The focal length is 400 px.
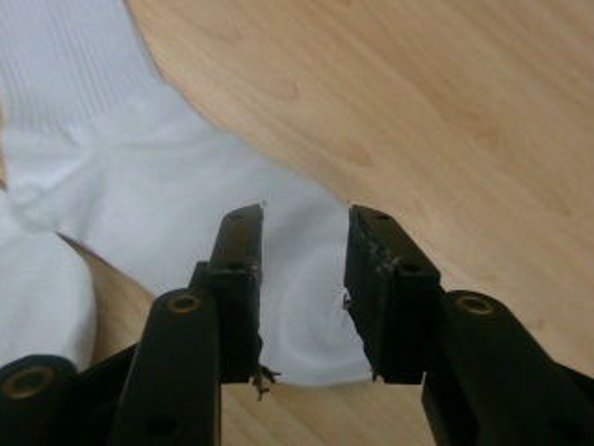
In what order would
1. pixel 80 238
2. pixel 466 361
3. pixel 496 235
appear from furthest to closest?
pixel 496 235
pixel 80 238
pixel 466 361

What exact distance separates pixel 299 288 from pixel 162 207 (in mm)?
74

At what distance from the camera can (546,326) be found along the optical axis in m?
0.21

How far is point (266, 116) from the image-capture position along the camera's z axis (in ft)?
0.66

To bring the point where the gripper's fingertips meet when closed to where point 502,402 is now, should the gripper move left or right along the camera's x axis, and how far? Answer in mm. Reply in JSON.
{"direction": "right", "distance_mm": 27}

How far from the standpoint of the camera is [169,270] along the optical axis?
0.579ft

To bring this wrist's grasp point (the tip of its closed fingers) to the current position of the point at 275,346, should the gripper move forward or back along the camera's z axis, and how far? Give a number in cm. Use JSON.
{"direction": "forward", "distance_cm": 6.9}

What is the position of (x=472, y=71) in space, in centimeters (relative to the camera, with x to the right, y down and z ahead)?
(9.6, -8.4, 23.0)

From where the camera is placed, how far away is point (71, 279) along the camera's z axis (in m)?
0.17

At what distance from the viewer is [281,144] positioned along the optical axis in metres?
0.20

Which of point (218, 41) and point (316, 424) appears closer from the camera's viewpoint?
point (316, 424)

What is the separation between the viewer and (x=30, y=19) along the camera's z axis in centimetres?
18.3

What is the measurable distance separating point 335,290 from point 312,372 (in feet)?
0.13

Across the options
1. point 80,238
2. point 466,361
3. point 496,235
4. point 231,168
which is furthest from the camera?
point 496,235

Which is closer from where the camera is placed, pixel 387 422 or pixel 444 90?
pixel 387 422

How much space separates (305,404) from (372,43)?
0.18 meters

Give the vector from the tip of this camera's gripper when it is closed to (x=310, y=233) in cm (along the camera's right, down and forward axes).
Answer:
(0.7, -0.4, 8.1)

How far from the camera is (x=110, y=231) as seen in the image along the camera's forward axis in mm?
174

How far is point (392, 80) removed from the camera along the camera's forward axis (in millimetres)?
219

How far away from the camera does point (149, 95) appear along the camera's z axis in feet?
0.62

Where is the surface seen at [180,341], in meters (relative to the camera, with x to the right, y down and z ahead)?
(-0.018, 0.019, 0.062)

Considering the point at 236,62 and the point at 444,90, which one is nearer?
the point at 236,62

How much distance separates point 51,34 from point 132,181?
8.3cm

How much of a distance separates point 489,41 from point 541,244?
116 mm

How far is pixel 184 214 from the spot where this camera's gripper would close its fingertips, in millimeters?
88

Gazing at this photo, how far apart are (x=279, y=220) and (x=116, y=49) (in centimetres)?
11.5

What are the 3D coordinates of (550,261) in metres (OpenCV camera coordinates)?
(0.131, 0.020, 0.219)
